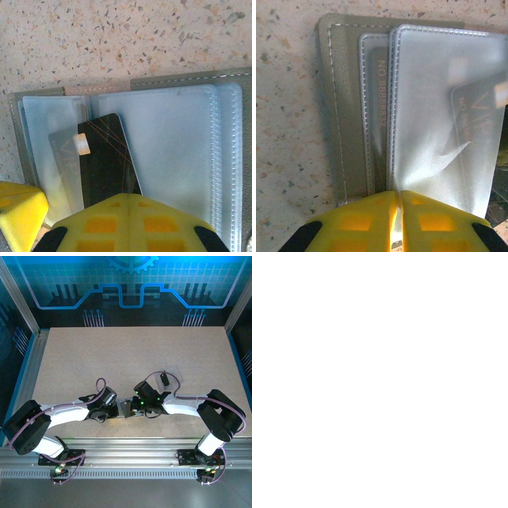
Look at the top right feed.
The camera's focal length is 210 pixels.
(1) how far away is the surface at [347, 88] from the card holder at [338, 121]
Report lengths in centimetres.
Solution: 1.3 cm.
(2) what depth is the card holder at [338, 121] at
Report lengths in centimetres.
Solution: 8.3 cm.
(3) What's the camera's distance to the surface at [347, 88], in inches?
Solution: 3.2 in.
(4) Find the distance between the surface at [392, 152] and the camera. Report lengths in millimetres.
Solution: 89 mm.
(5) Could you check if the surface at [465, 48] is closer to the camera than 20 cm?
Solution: Yep.
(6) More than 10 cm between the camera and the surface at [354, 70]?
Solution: Nope.
